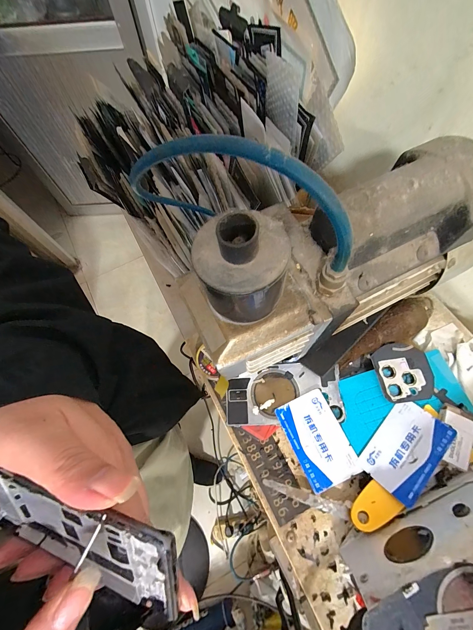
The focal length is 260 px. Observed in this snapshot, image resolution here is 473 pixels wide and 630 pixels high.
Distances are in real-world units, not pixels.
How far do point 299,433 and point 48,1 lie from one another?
1.894 metres

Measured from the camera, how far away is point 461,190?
0.177 metres

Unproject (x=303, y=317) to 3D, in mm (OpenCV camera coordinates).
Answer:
(49, 2, 194)

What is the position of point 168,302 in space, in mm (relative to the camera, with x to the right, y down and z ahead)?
(-171, -31, 667)

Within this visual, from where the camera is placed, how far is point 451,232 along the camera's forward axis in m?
0.199

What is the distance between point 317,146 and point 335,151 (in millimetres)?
42

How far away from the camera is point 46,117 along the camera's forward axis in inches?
42.70

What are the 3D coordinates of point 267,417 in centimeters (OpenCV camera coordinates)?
(3.4, 11.1, 28.7)

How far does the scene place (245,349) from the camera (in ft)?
0.627

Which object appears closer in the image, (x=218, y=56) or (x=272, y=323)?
(x=272, y=323)

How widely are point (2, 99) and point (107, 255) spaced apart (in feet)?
2.614

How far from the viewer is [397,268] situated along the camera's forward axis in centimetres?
20.7

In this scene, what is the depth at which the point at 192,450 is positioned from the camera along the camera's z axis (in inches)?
47.66

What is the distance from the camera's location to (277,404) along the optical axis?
0.289 metres

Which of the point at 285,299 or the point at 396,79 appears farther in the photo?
the point at 396,79

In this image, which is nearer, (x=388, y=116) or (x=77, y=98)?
(x=388, y=116)

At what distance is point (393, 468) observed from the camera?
0.821 feet

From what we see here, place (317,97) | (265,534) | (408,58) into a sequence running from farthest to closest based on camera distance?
1. (265,534)
2. (317,97)
3. (408,58)

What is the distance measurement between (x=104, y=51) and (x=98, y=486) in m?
1.504

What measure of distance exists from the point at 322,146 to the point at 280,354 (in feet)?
1.315

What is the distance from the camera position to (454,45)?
0.862ft

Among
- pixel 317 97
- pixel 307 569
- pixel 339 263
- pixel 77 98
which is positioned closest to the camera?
pixel 339 263

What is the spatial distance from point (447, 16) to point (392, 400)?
1.279 feet
